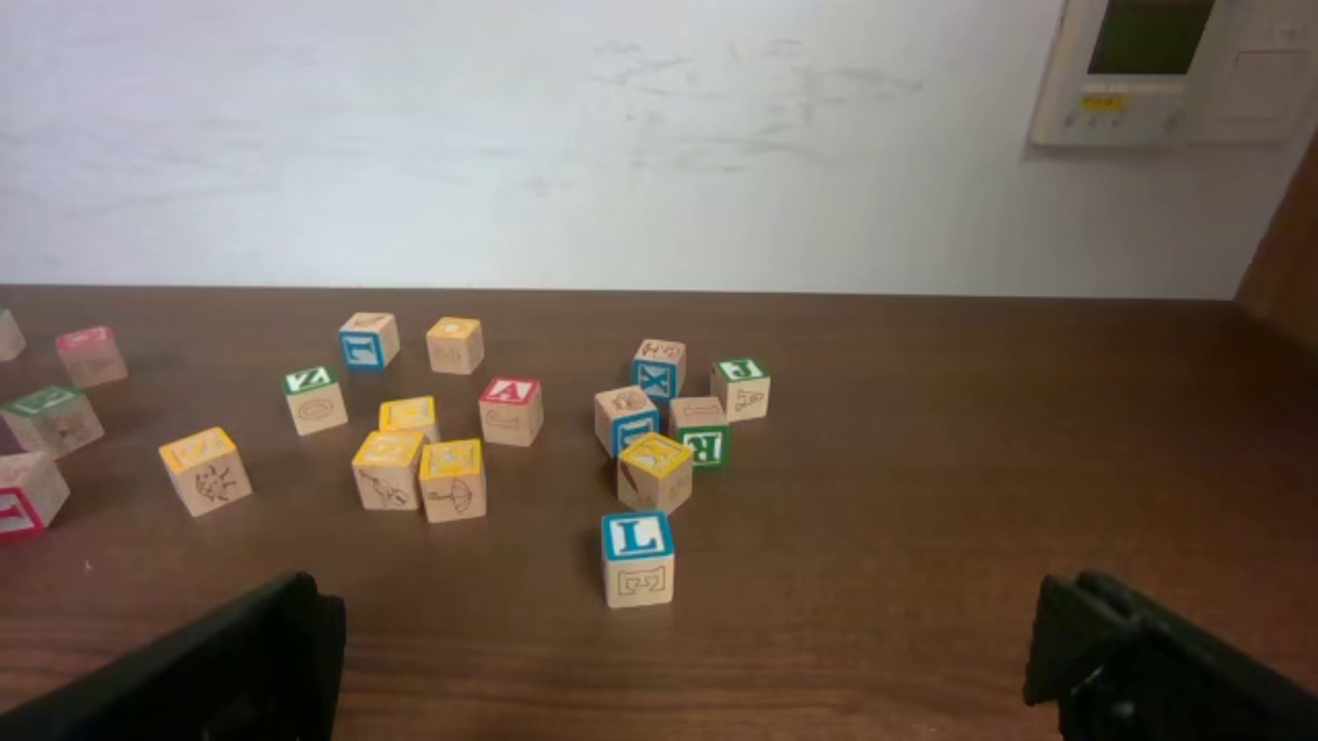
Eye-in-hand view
width of the block seen at (639, 536) = 0.031 metres
distance from camera to the block seen at (639, 536) = 0.304 metres
